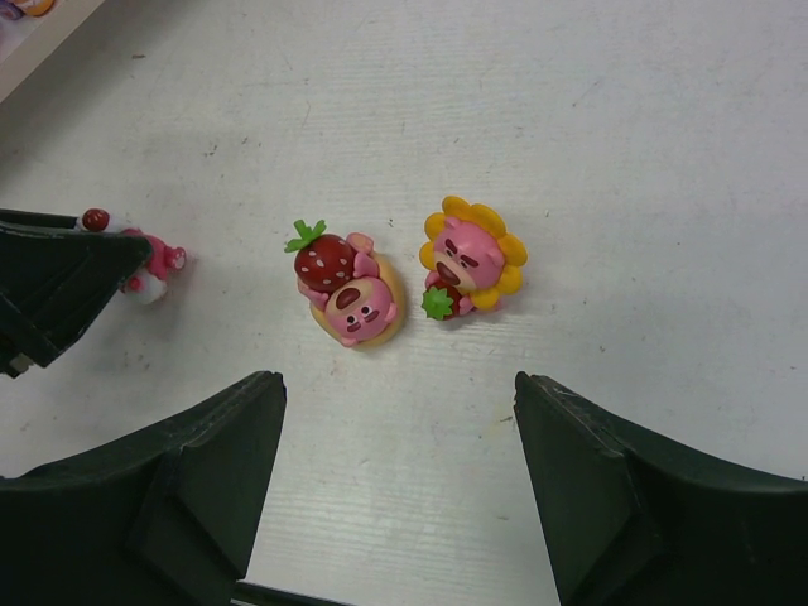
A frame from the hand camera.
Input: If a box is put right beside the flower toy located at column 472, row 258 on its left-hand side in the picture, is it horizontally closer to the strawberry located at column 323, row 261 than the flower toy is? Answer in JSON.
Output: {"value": "yes"}
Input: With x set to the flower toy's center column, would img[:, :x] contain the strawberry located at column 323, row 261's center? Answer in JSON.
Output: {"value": "yes"}
